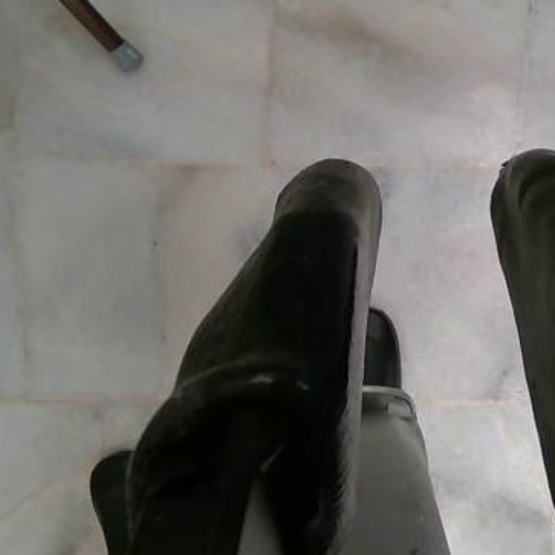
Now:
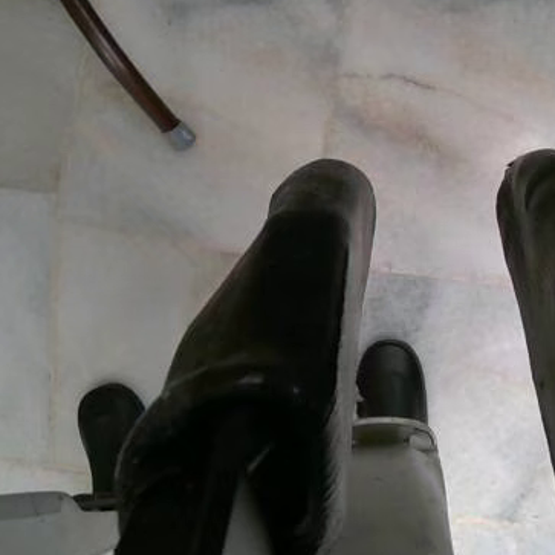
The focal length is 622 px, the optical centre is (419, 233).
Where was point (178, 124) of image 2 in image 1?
[123, 43]
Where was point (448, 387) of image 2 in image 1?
[418, 273]
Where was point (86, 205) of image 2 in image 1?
[42, 137]
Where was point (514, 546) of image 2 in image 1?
[501, 425]
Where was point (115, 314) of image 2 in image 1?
[81, 240]
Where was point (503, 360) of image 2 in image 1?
[469, 239]
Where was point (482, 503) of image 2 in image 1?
[465, 386]
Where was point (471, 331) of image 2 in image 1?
[434, 215]
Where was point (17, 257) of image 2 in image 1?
out of view
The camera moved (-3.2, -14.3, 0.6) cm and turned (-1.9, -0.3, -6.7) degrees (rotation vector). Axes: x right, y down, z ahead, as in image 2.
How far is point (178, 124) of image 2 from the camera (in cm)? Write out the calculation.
Match in image 1: (123, 43)
Lens distortion: small
With the camera's turn undone = (123, 43) rotated by (1.9, 0.3, 6.7) degrees = (149, -13)
Disparity in y = -13 - 124 = -137 px
Pixels from centre = -13 - 233 = -246 px
Depth = (focal length × move down - pixels from centre × move ahead) / disparity = (622 × (-14.3) - (-246) × 0.6) / (-137) = (-8894.6 - (-147.6)) / (-137) = -8747 / (-137) = 63.8 cm
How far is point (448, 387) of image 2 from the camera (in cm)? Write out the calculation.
Match in image 1: (418, 273)
Lens distortion: small
With the camera's turn undone = (418, 273) rotated by (1.9, 0.3, 6.7) degrees = (418, 252)
Disparity in y = 252 - 387 = -135 px
Pixels from centre = 252 - 233 = 19 px
Depth = (focal length × move down - pixels from centre × move ahead) / disparity = (622 × (-14.3) - 19 × 0.6) / (-135) = (-8894.6 - 11.4) / (-135) = -8906 / (-135) = 66.0 cm
